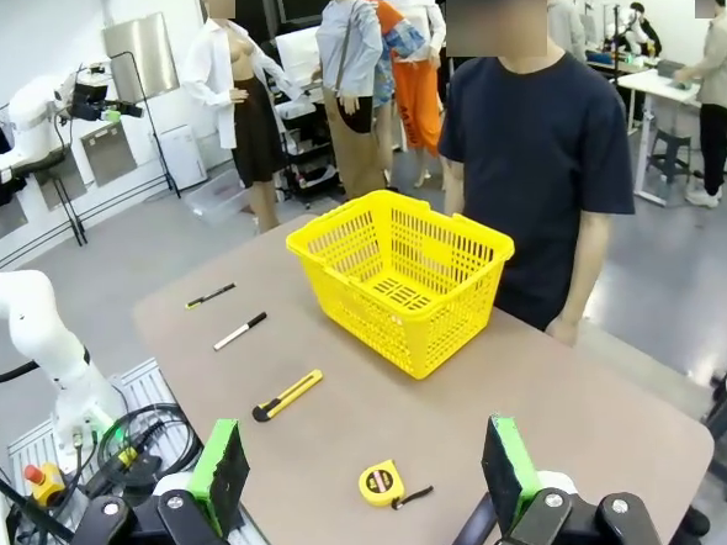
[request] Between the tape measure at (381, 482) and the knife at (287, 395), what's the distance? Round it.
[reply] 25 cm
[request] Between the surface at (307, 49) and the surface at (192, 530), what's the distance? Round it.
[reply] 351 cm
[request] Between the surface at (542, 85) and the surface at (89, 56), what's the distance? Round it.
[reply] 421 cm
[request] Between the surface at (78, 212) and the surface at (482, 389), what's the distance? Round it.
[reply] 436 cm
